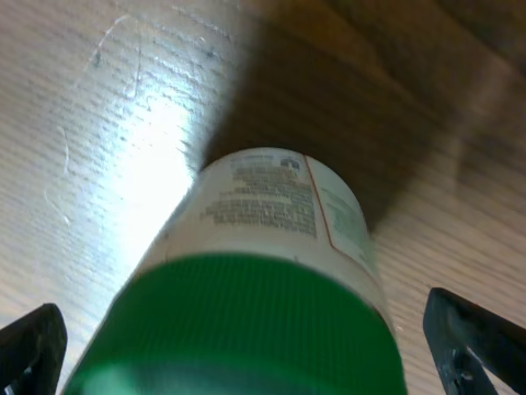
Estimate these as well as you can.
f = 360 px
Which way and how far, horizontally and vertically, to line the fingers up with the green-lidded container at (247, 314)? [cm] 0.2 cm right, 2.8 cm up.
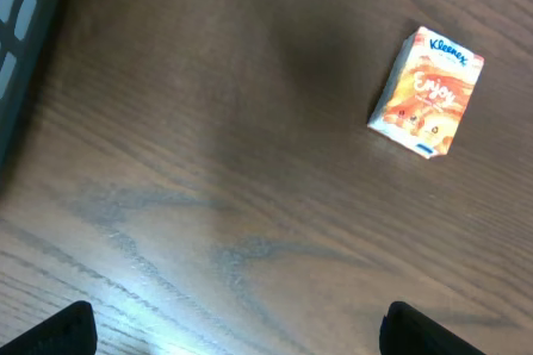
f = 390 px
Which way and how far, horizontally and vertically, to line the fingers up with the orange Kleenex tissue pack at (420, 109)? [cm] 11.9 cm right, 0.8 cm up.
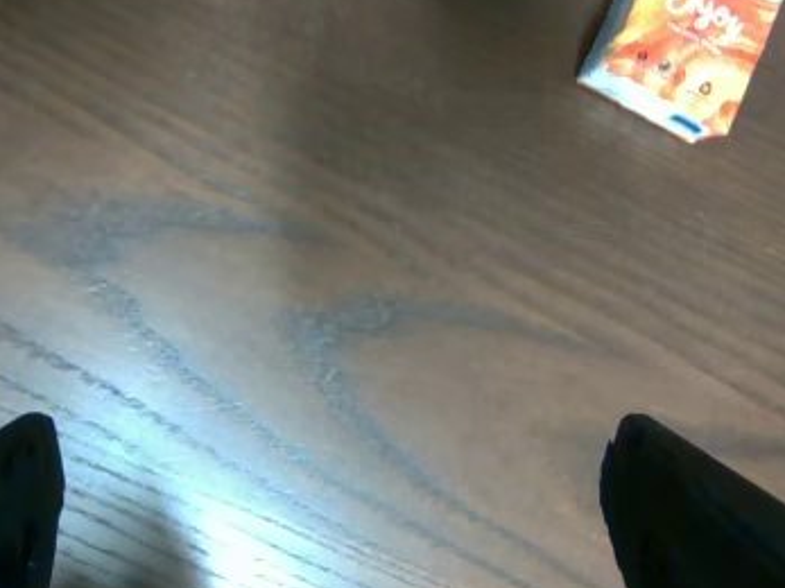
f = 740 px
Which way and how far, horizontally and vertically, to line the fingers up with the small orange tissue pack at (677, 48)? [cm] 11.8 cm right, 0.8 cm up.
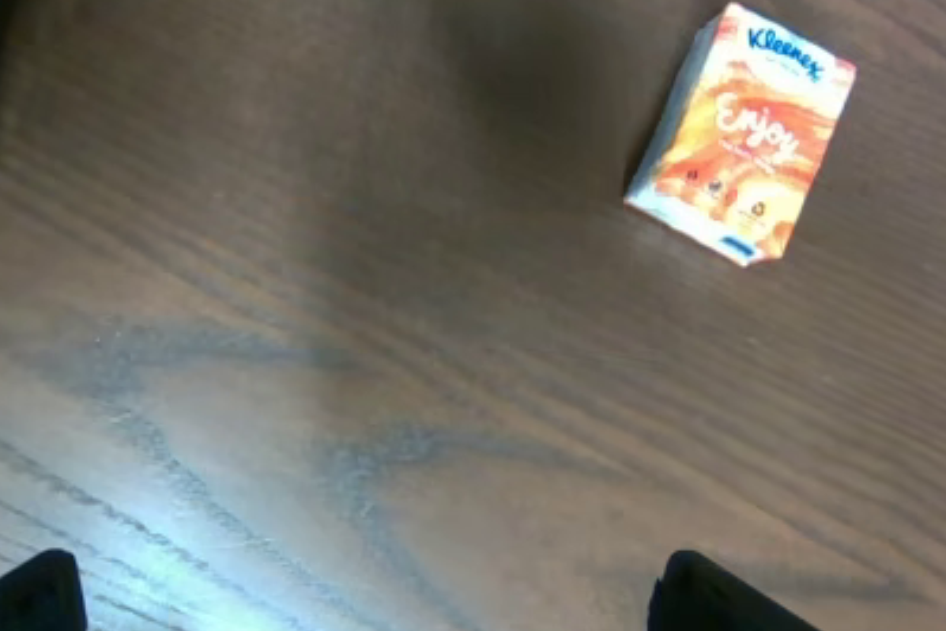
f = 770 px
Which way and how far, horizontally and vertically, to line the fingers up with the small orange tissue pack at (729, 167)? [cm] 11.8 cm right, 0.8 cm up.
